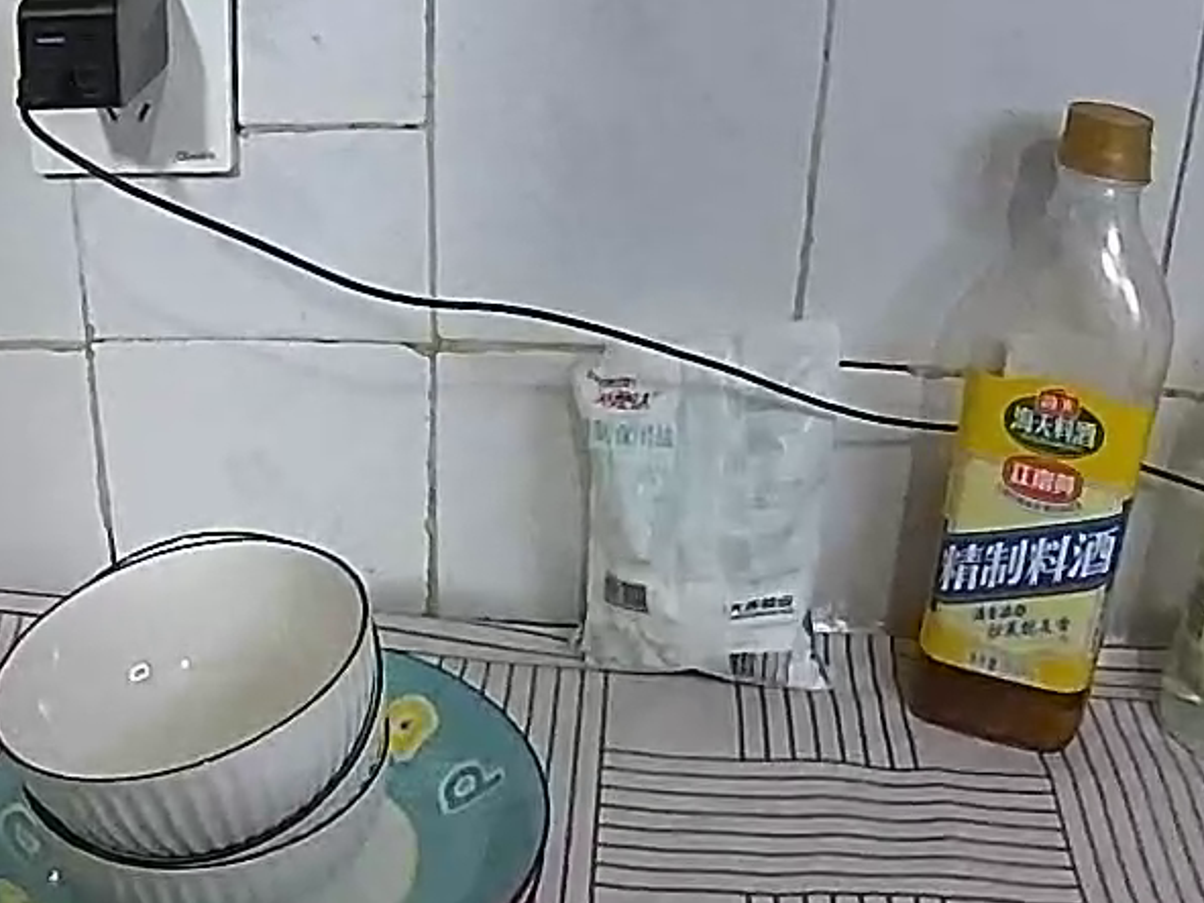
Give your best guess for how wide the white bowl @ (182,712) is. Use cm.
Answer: 12.0 centimeters
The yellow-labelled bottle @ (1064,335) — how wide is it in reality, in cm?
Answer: Around 7.1 centimeters, I'd say.
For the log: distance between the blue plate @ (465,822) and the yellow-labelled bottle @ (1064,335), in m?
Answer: It's about 0.282 meters.
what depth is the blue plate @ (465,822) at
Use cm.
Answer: Roughly 54.3 centimeters from the viewpoint.
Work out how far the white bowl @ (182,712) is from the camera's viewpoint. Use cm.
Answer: Its depth is about 50.2 centimeters.
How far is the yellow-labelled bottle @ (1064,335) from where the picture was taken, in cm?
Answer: Looks like 54.1 centimeters.
